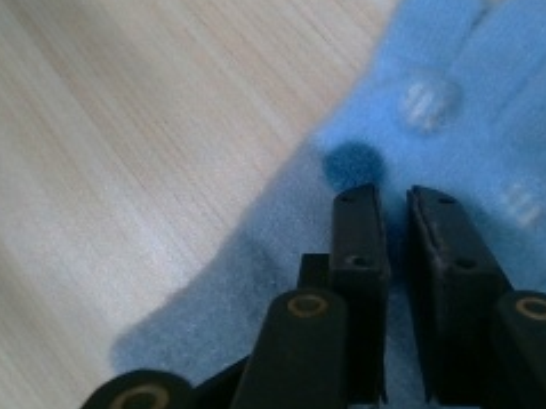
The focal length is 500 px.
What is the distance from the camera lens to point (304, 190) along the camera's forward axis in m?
0.10

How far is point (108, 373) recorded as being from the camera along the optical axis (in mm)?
137

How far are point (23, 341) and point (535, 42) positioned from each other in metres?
0.15

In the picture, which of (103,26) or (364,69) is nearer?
(364,69)

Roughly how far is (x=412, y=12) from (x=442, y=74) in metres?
0.02

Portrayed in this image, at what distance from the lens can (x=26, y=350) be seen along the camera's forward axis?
5.68 inches

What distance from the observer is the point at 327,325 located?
0.06 metres

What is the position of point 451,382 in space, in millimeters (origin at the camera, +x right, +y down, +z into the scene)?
(25, 25, 67)

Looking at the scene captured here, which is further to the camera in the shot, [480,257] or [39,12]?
[39,12]

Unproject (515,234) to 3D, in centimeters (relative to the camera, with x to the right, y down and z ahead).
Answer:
(4.3, 0.5, 8.3)

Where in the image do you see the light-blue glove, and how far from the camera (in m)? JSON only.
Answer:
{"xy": [544, 131], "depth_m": 0.085}

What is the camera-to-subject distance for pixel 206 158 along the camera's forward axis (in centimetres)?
13.6

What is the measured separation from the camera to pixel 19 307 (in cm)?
14.6

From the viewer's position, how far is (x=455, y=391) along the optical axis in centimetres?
6.7

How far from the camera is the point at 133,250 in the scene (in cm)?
13.9

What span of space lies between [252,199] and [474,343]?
0.08 meters

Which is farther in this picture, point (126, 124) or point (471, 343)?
point (126, 124)

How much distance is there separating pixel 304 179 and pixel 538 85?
1.92 inches
